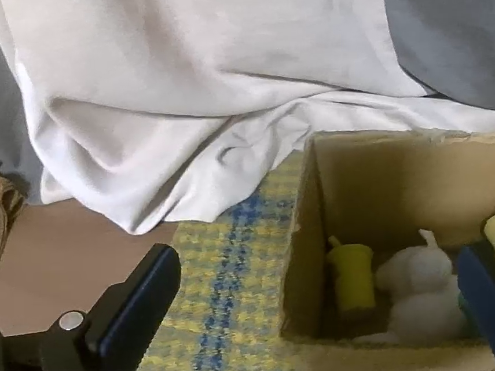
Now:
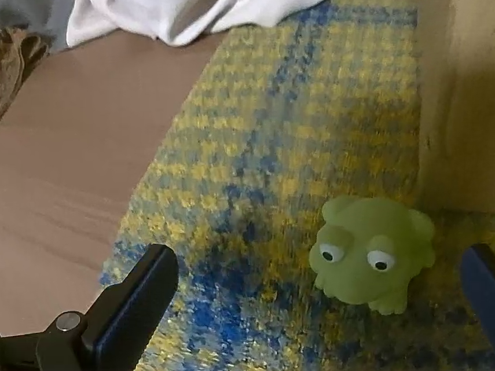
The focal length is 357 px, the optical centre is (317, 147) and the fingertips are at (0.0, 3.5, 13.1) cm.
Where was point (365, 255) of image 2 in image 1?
out of view
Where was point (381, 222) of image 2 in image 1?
out of view
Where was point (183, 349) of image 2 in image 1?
out of view
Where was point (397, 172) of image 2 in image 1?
out of view
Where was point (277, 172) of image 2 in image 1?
[222, 368]
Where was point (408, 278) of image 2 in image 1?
out of view
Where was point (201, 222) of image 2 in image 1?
out of view
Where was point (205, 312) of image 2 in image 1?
out of view
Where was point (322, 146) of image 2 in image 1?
[250, 350]
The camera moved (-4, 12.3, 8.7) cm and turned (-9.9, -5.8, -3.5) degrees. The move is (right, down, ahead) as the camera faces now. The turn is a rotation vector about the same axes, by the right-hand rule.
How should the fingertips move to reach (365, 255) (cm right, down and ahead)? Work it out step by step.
In image 1: out of view, so can't triangulate
Depth by eye: about 11.9 cm
Right of the camera = (x - centre x) * depth / focal length = (365 - 317) * 11.9 / 357 = 1.6 cm
Down from the camera = (y - centre y) * depth / focal length = (255 - 147) * 11.9 / 357 = 3.6 cm
From the fingertips = (right, down, depth) - fingertips = (1.6, 3.6, 11.9) - (0.0, 3.5, 13.1) = (1.6, 0.1, -1.2) cm
Is that point where the fingertips would close? yes
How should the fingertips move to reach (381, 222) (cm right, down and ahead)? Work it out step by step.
In image 1: out of view, so can't triangulate
Depth by eye: about 13.6 cm
Right of the camera: about 2.5 cm
Down from the camera: about 3.0 cm
From the fingertips = (right, down, depth) - fingertips = (2.5, 3.0, 13.6) - (0.0, 3.5, 13.1) = (2.5, -0.5, 0.5) cm
Is that point where the fingertips would close? maybe
